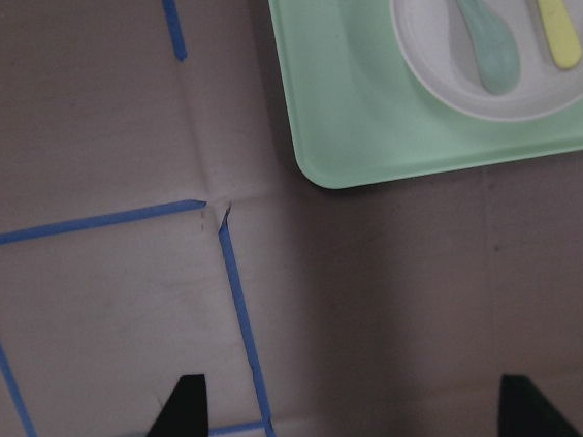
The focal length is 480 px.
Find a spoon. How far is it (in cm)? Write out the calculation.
Location: (496, 50)
Edge pixels: (472, 40), (509, 28)
Size in pixels = sqrt((509 - 472)**2 + (40 - 28)**2) = 39 px
Physical size ~ 3.2 cm
Depth = focal length * physical size / size in pixels = 480 * 3.2 / 39 = 39.4 cm
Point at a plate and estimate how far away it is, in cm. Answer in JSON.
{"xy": [427, 20], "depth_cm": 39.5}
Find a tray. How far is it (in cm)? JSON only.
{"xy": [367, 125], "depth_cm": 41.8}
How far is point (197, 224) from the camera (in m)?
0.440
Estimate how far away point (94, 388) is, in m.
0.482
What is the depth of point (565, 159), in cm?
43.1
